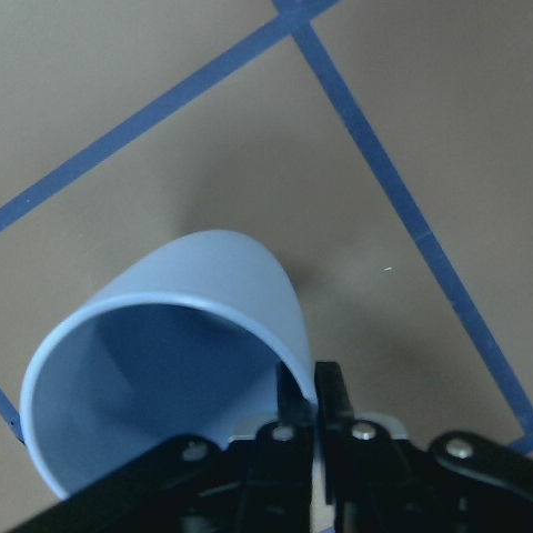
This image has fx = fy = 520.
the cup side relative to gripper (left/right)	Left.
